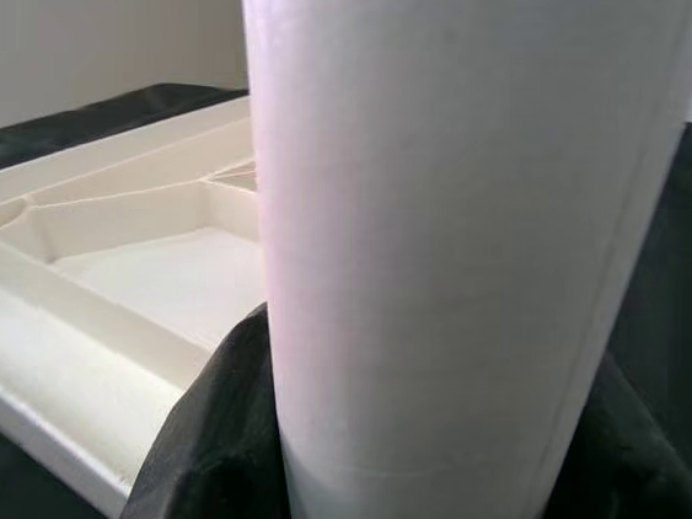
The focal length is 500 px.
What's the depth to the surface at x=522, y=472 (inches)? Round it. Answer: Roughly 2 inches
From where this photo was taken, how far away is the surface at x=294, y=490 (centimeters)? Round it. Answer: Roughly 6 centimeters
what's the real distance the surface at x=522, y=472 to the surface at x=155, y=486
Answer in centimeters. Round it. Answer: Roughly 4 centimeters
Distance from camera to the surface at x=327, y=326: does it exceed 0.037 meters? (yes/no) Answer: Yes
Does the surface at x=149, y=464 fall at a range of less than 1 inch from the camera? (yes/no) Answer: No
